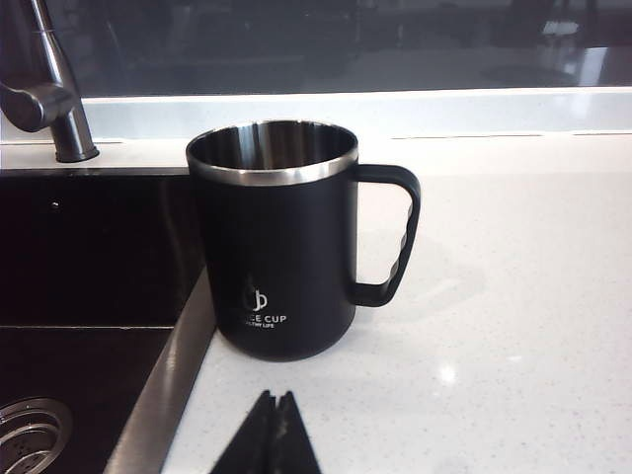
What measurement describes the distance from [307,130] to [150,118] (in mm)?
411

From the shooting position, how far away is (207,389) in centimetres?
22.5

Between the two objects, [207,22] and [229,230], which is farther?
[207,22]

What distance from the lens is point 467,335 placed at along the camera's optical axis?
0.258 metres

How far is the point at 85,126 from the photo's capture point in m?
0.536

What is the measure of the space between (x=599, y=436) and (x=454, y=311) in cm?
9.8

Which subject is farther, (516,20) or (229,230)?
(516,20)

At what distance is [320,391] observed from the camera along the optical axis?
0.731 ft

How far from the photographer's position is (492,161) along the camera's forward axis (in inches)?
19.91

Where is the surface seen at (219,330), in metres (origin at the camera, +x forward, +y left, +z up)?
(0.254, 0.058, -0.054)

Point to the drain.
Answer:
(30, 434)

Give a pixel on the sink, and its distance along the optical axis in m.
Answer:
(94, 257), 0.387 m

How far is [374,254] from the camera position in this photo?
0.337 metres

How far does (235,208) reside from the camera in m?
0.188

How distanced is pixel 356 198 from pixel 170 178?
0.299 m

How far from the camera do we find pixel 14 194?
46.8cm

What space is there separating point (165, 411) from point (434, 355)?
14.0cm

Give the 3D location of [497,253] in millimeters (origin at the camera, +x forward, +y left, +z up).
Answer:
(336, -131, -13)

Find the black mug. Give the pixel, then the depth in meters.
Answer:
(281, 242), 0.196 meters

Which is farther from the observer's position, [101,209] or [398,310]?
[101,209]
